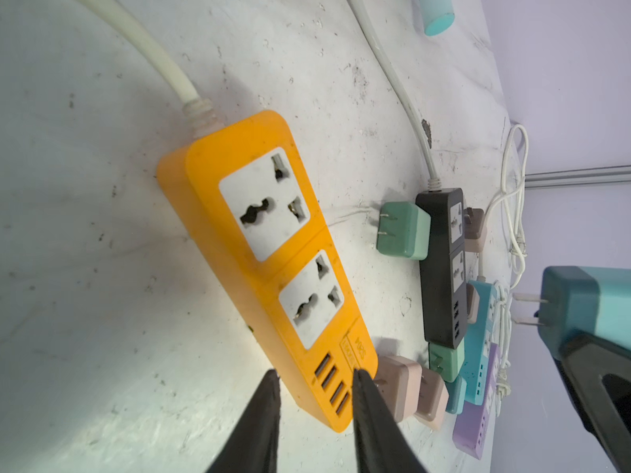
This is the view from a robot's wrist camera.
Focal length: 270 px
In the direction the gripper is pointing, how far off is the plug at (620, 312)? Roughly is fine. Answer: 29 mm from the fingertips.
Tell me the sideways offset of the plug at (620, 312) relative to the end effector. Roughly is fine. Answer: It's 136 mm to the right.
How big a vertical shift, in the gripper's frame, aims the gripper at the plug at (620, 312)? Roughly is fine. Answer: That's 4 mm up, gripper frame.
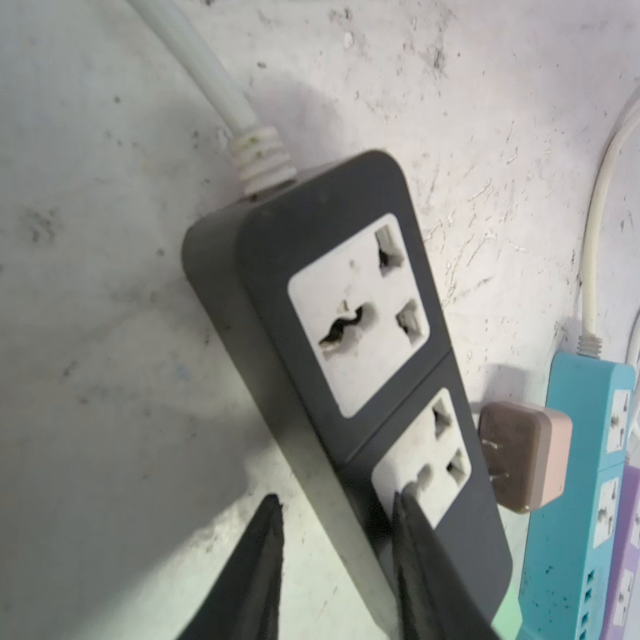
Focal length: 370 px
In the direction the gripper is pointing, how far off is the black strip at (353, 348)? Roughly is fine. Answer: 9 mm from the fingertips.
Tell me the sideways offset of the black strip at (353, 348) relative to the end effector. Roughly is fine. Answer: It's 3 mm to the right.
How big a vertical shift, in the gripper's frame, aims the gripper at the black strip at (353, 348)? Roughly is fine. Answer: That's 42 mm up, gripper frame.
